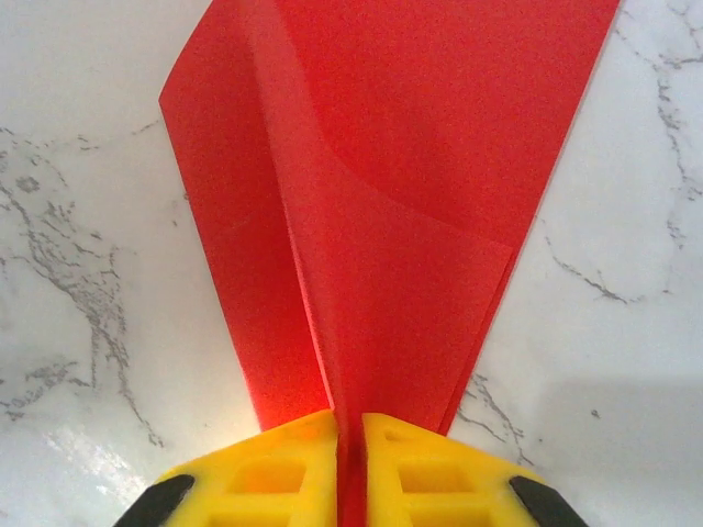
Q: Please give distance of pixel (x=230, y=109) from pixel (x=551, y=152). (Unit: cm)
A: 7.9
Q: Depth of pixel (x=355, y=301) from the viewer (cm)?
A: 9.6
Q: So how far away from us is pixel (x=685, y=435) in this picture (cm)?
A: 9.4
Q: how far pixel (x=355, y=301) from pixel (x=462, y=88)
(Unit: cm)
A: 5.8
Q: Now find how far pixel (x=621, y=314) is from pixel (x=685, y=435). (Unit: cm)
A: 2.9
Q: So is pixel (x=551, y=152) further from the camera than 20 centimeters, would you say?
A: no
